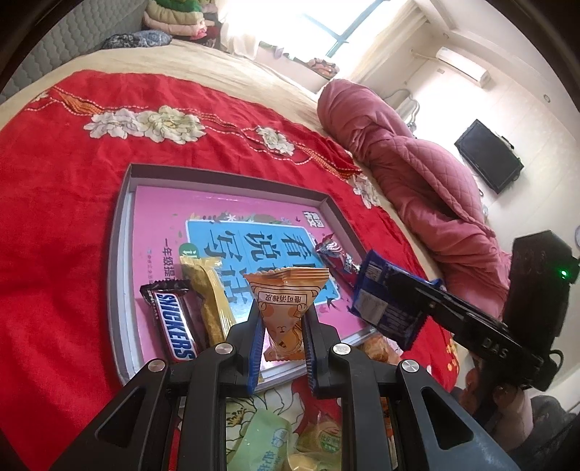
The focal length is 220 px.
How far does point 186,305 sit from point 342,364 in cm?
13.2

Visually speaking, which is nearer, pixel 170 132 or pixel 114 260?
pixel 114 260

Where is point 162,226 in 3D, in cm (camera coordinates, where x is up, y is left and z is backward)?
(2.2, 12.0, -19.5)

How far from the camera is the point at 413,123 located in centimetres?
228.0

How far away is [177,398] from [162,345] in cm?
8.4

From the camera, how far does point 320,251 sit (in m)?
0.287

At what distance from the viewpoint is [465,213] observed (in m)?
0.518

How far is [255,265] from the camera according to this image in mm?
228

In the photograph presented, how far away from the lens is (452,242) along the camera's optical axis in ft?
1.689

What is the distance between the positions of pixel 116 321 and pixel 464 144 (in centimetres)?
282.9

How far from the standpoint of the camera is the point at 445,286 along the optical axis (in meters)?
0.563

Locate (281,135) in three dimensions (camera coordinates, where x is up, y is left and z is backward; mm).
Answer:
(255, 9, -462)

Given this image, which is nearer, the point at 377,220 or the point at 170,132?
the point at 170,132

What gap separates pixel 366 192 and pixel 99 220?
56.3 centimetres

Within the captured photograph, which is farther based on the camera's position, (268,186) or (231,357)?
(268,186)

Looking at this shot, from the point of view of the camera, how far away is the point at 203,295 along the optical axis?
0.159 meters

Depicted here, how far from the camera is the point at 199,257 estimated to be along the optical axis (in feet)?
0.653

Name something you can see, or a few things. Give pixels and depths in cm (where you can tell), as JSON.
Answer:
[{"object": "gold-wrapped bar", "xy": [208, 301], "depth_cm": 15.2}, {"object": "brown chocolate bar", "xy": [173, 332], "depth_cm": 13.0}, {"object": "orange triangular snack packet", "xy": [285, 312], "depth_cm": 10.1}, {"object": "shallow grey tray", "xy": [115, 261], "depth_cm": 13.2}, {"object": "red flowered cloth", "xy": [54, 225]}]
